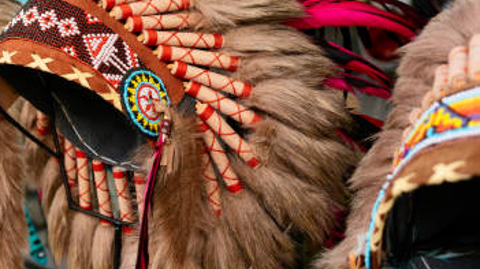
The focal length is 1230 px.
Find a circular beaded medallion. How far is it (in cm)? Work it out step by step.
Position in the image: (144, 100)
Opposite edges: (140, 68), (151, 135)
Size in pixels = √((151 − 140)² + (135 − 68)²) = 68 px
Actual size ≈ 5.9 cm
Depth = focal length × actual size ÷ size in pixels = 1230 × 5.9 ÷ 68 = 106.7 cm
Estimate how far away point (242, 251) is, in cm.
111.1
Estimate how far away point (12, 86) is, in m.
1.19
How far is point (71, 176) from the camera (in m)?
1.22
